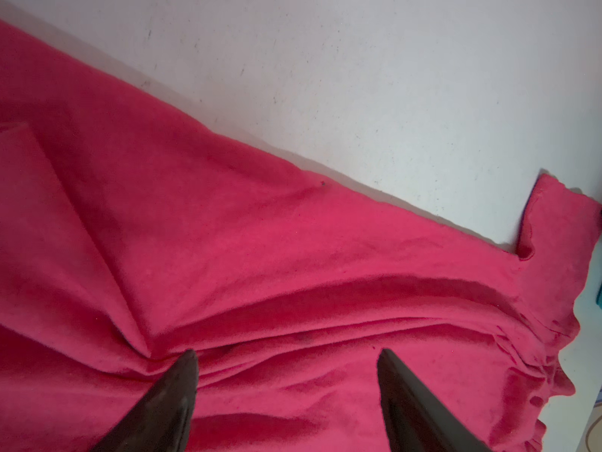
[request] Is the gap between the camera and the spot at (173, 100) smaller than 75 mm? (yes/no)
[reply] no
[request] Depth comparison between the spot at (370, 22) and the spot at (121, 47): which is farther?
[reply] the spot at (370, 22)
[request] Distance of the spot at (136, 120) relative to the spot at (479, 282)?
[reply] ~313 mm
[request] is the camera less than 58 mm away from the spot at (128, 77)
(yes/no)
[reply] no
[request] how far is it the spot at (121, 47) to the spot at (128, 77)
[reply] ~12 mm
